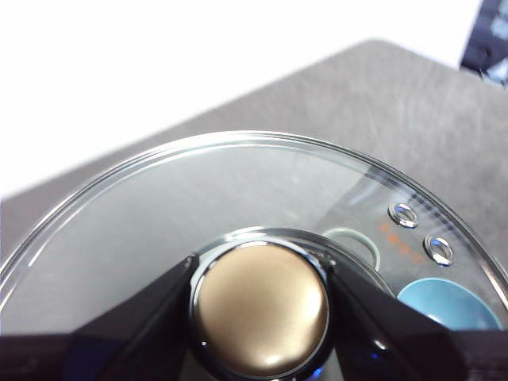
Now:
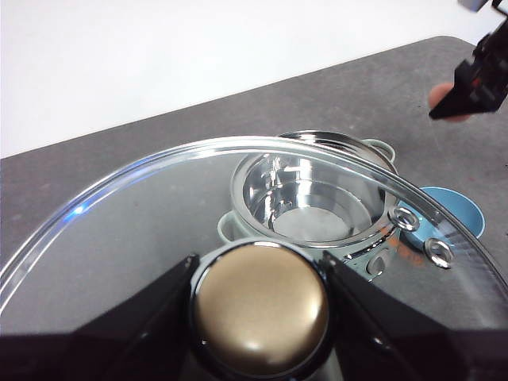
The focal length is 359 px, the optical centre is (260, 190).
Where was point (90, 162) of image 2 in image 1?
out of view
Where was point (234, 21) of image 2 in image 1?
[115, 46]
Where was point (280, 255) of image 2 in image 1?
moved
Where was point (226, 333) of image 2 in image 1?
moved
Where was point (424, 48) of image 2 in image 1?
[354, 57]
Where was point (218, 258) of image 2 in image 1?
moved
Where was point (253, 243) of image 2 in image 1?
moved
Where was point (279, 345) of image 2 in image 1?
moved
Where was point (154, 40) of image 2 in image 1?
out of view
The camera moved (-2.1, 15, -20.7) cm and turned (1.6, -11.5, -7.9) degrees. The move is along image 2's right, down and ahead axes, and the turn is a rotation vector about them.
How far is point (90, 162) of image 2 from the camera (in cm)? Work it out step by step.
In image 1: out of view, so can't triangulate
Estimated depth ≈ 78.8 cm
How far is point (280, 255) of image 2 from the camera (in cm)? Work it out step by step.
In image 1: it moved, so can't triangulate
Estimated depth ≈ 11.3 cm
